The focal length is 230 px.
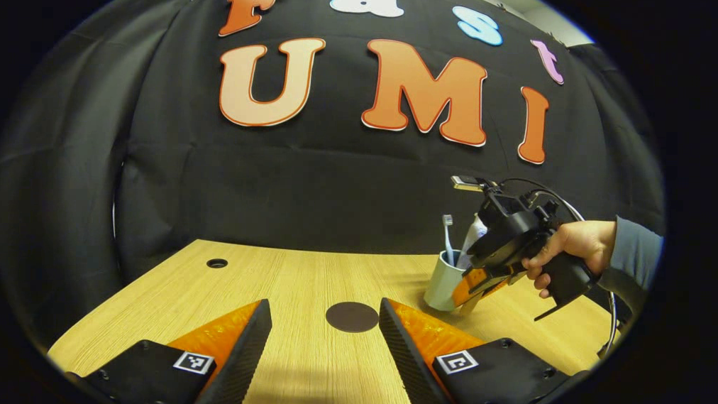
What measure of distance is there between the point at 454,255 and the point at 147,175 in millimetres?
813

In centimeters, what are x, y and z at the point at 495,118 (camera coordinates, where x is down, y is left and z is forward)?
(-30.6, -45.4, 59.5)

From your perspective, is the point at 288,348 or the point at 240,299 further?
the point at 240,299

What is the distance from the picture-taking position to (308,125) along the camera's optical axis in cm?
55.8

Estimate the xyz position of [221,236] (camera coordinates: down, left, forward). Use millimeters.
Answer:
(122, 427, 606)

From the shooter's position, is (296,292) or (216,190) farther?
(216,190)

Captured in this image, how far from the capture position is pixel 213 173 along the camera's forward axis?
1.806 feet

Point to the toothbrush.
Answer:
(448, 234)

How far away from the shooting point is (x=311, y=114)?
21.70 inches

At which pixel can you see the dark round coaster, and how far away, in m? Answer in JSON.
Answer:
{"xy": [352, 316], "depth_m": 0.378}

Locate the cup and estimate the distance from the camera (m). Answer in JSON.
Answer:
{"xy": [439, 290], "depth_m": 0.384}

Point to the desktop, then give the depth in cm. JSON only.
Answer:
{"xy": [297, 284], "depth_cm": 46.7}

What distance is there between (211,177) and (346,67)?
1.723 feet

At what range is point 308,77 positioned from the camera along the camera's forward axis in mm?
517

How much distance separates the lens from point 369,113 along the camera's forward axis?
56.3cm

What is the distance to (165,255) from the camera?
1.633 feet

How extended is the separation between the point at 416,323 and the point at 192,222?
72.3 cm

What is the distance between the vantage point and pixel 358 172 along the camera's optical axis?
616mm

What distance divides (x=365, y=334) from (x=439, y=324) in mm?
285

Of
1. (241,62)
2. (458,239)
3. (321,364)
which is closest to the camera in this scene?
(321,364)

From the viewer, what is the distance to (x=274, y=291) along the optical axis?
42.1cm
